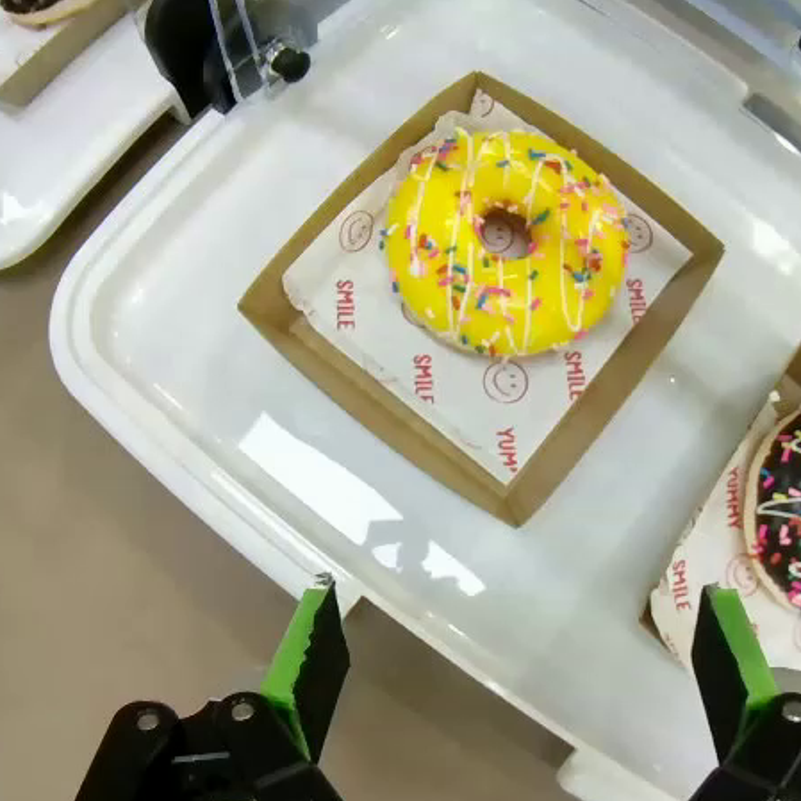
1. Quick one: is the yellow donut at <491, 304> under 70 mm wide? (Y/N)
N
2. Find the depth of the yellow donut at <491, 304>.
226 mm
